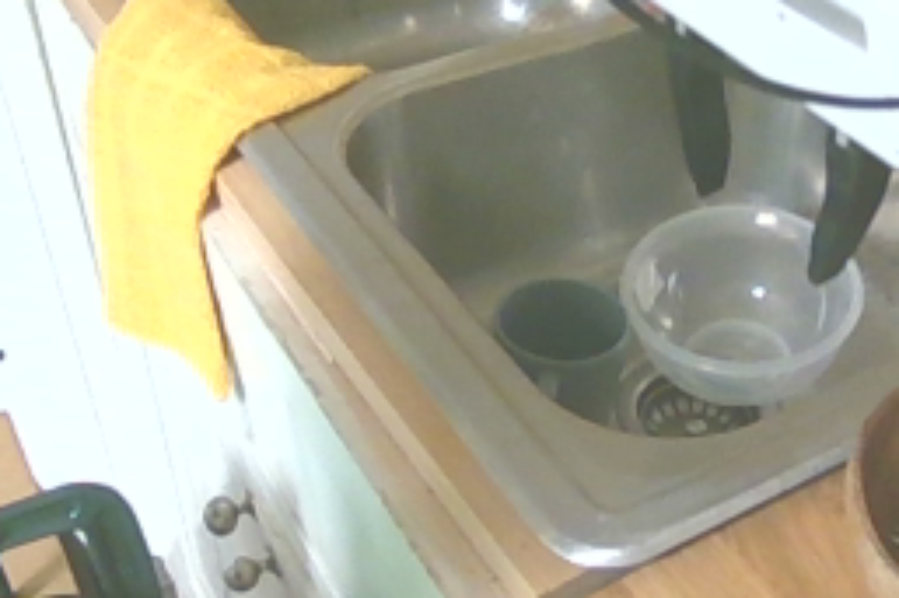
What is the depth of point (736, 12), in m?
0.56
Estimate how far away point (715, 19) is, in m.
0.58
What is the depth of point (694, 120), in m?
0.64
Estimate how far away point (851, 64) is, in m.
0.51
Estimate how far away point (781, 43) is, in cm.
54.3
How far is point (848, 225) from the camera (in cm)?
57.9
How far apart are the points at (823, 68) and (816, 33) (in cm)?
1.4
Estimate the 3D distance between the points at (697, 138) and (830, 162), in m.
0.10
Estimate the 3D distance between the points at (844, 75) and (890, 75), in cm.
2.8
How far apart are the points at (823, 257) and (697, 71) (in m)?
0.10
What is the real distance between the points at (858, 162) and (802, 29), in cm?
6.1
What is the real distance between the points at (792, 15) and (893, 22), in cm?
6.6
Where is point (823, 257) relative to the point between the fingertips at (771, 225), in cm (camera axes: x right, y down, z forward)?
1.6, 1.4, -4.8
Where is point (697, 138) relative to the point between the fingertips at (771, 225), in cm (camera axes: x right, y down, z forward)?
-3.4, -4.1, 0.4
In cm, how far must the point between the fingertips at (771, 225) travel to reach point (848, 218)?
6.7
